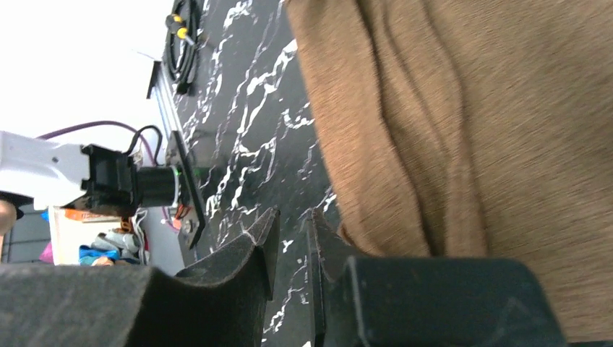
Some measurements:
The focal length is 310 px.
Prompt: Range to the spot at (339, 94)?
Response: It's roughly 0.189 m from the lens.

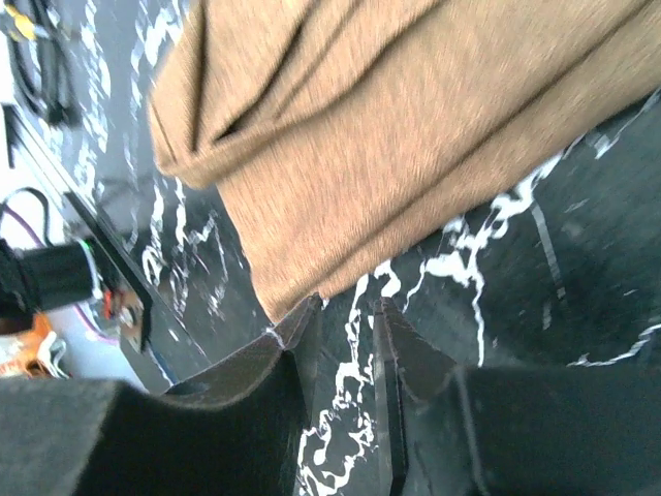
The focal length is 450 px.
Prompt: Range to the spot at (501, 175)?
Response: It's roughly 0.139 m from the lens.

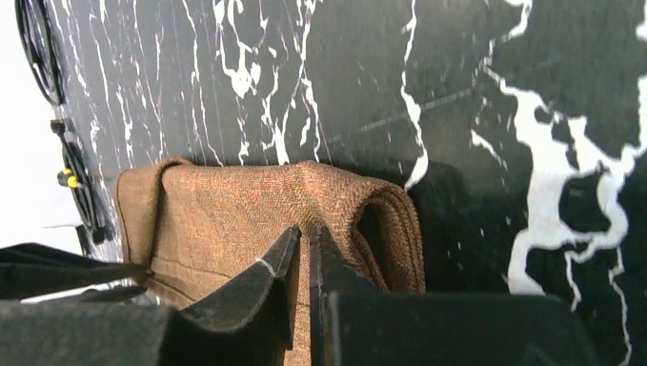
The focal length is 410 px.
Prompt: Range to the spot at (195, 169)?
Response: It's roughly 0.216 m from the lens.

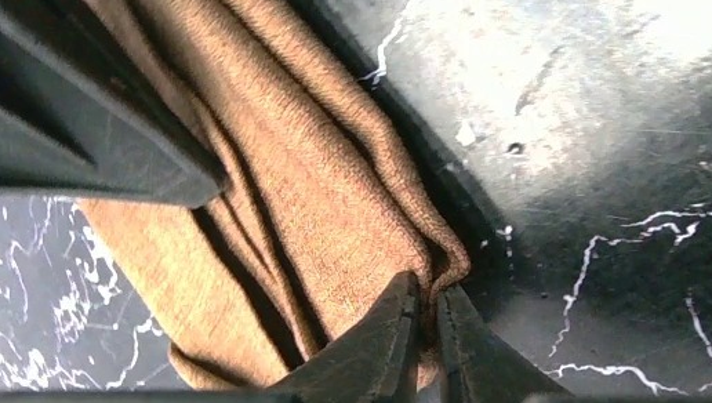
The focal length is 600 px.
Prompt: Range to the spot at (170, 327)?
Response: It's roughly 0.247 m from the lens.

